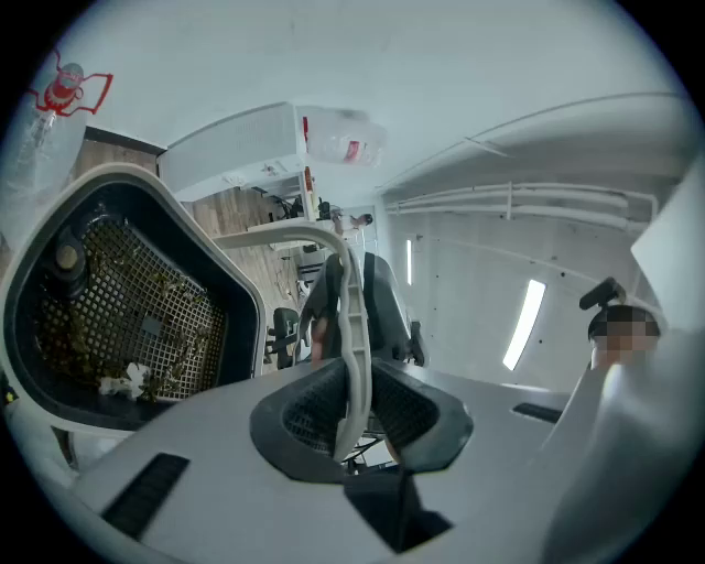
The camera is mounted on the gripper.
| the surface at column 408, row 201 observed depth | 342cm |
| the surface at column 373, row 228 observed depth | 464cm |
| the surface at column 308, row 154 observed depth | 78cm |
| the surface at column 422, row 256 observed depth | 438cm |
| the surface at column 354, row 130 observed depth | 69cm |
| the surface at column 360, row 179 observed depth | 240cm |
